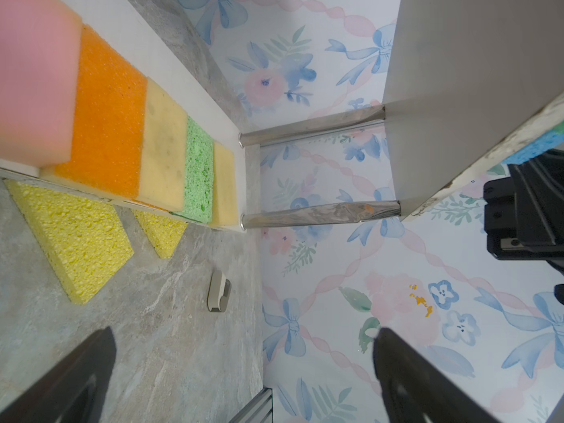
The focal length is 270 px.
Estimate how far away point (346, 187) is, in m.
0.848
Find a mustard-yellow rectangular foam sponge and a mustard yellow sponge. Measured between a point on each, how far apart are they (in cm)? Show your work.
Mustard-yellow rectangular foam sponge: at (165, 137), depth ≈ 28.2 cm
Mustard yellow sponge: at (165, 229), depth ≈ 37.5 cm
Difference across the image ≈ 10.7 cm
Depth difference = 37.5 - 28.2 = 9.3 cm
Distance = sqrt(difference across the image^2 + depth difference^2) = sqrt(10.7^2 + 9.3^2) = 14.2 cm
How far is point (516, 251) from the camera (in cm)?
23.4
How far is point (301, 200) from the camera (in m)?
0.892
